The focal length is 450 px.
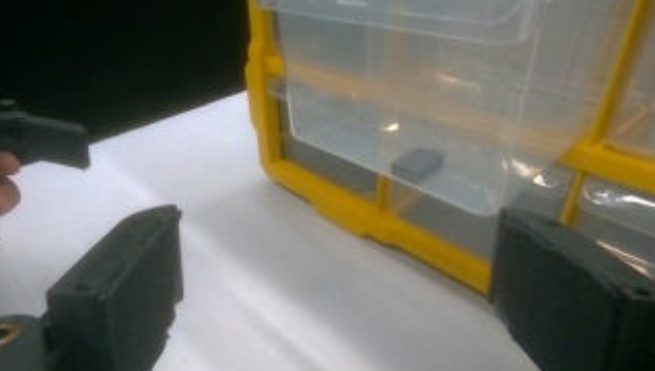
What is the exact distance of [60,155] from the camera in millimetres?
246

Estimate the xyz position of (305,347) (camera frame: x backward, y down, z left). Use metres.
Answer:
(-0.266, 0.097, 0.013)

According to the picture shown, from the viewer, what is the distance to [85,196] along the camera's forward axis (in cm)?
41.0

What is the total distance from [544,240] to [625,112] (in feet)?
0.52

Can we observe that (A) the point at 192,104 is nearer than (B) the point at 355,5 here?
No

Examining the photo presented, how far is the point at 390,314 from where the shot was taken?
0.29 metres

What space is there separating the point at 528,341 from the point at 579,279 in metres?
0.02

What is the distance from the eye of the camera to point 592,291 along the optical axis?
7.3 cm

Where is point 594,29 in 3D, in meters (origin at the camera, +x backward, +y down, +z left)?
(-0.172, -0.057, -0.097)

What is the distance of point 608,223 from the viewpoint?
9.14 inches

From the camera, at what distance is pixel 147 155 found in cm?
47.8

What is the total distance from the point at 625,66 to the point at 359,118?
0.371 ft

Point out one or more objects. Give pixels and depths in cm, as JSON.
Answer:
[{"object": "small dark block", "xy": [419, 163], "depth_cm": 19.0}]

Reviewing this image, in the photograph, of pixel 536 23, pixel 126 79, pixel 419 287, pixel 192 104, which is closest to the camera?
pixel 536 23

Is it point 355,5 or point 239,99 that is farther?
point 239,99

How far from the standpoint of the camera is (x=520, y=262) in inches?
3.59

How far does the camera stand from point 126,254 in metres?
0.07

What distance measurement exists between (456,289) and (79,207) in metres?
0.33
